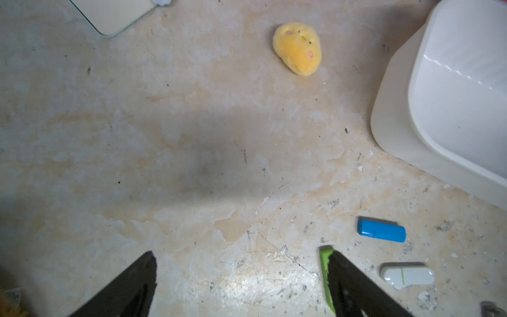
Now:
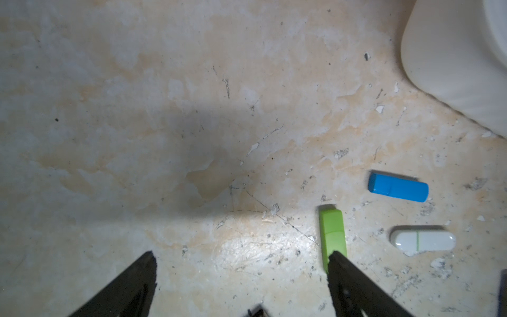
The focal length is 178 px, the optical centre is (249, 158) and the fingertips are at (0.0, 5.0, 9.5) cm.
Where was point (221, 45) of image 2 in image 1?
[240, 125]
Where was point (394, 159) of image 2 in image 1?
[375, 207]
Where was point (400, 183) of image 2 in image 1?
[382, 227]
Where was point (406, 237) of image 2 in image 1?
[393, 272]
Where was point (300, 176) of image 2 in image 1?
[302, 222]
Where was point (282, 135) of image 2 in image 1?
[287, 190]
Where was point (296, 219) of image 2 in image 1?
[301, 258]
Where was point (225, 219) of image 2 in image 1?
[244, 258]
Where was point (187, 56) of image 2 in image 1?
[215, 134]
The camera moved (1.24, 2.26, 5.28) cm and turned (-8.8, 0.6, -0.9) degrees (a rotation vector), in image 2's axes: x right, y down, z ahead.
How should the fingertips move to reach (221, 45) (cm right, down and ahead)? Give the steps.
Same point in image 1: (240, 125)
Lens distortion: small
Without the rotation = (240, 125) rotated by (8.8, -0.6, 0.9) degrees = (238, 95)
Shift in y = 95 - 45 = 50 px
Pixels from centre = 95 - 158 = -63 px
Depth = (focal length × move down - pixels from centre × move ahead) / shift = (178 × 2.26 - (-63) × 5.28) / 50 = (402.28 - (-332.64)) / 50 = 734.92 / 50 = 14.7 cm
Right of the camera ≈ -2.3 cm
Down from the camera ≈ -8.8 cm
From the fingertips = (right, down, depth) - fingertips = (-2.3, -8.8, 14.7) - (0.0, 5.0, 9.5) = (-2.3, -13.8, 5.2) cm
Would the fingertips close on that exact spot? no
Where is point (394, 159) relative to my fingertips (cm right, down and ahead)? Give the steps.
Same point in image 1: (375, 207)
Lens distortion: small
Without the rotation = (375, 207) rotated by (8.8, -0.6, 0.9) degrees = (368, 180)
Shift in x = 368 - 394 = -26 px
Pixels from centre = 368 - 249 = 119 px
Depth = (focal length × move right - pixels from centre × move ahead) / shift = (178 × 1.24 - 119 × 5.28) / (-26) = (220.72 - 628.32) / (-26) = -407.6 / (-26) = 15.7 cm
Right of the camera = (x - centre x) × depth / focal length = (394 - 249) × 15.7 / 178 = 12.8 cm
Down from the camera = (y - centre y) × depth / focal length = (159 - 158) × 15.7 / 178 = 0.1 cm
From the fingertips = (right, down, depth) - fingertips = (12.8, 0.1, 15.7) - (0.0, 5.0, 9.5) = (12.8, -4.9, 6.2) cm
Would the fingertips close on that exact spot? no
